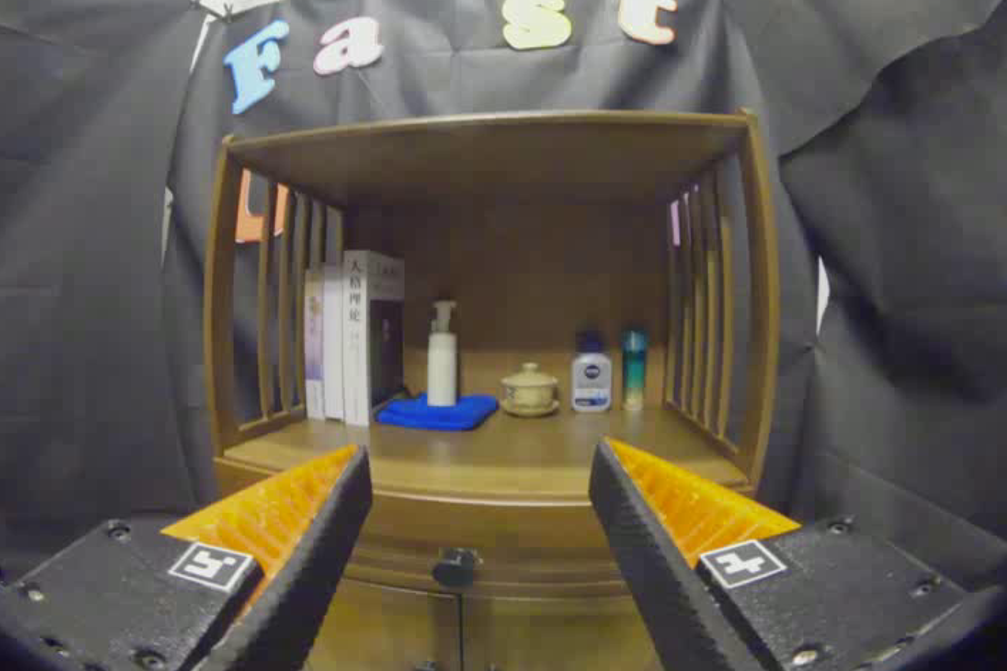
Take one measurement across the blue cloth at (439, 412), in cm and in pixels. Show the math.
Actual size ≈ 16.0 cm
Edge pixels: (379, 412), (492, 412)
Size in pixels = 492 - 379 = 113 px
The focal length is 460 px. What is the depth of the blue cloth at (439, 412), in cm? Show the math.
Depth = focal length · actual size / size in pixels = 460 · 16.0 / 113 = 65.1 cm
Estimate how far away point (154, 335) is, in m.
1.047
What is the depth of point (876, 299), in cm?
66.3
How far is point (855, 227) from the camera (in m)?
0.722
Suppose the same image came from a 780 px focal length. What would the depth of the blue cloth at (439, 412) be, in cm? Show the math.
Depth = focal length · actual size / size in pixels = 780 · 16.0 / 113 = 110.4 cm
